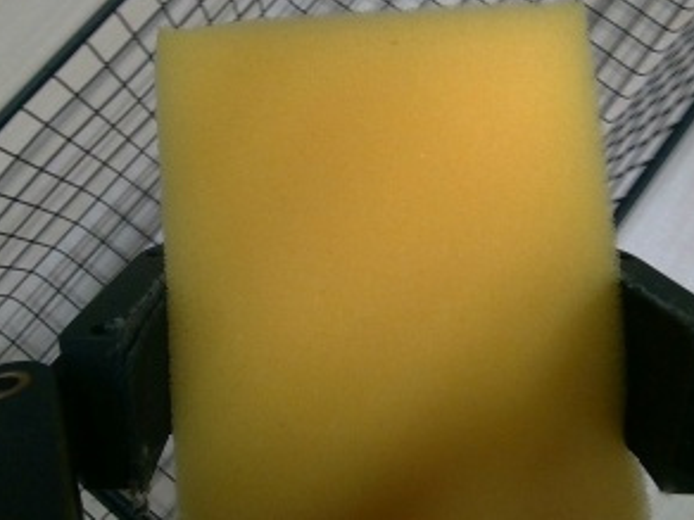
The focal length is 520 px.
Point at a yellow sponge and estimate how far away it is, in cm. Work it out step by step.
Pixel: (395, 343)
Edges: (170, 285), (614, 260)
Span in pixels = sqrt((614 - 170)**2 + (285 - 260)**2) = 445 px
Physical span ~ 6.8 cm
Distance from the camera = focal length * physical span / span in pixels = 520 * 6.8 / 445 = 7.9 cm
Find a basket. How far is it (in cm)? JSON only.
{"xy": [24, 229], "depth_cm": 21.1}
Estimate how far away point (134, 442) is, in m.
0.068
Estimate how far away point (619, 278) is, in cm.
8.0
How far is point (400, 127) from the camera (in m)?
0.076
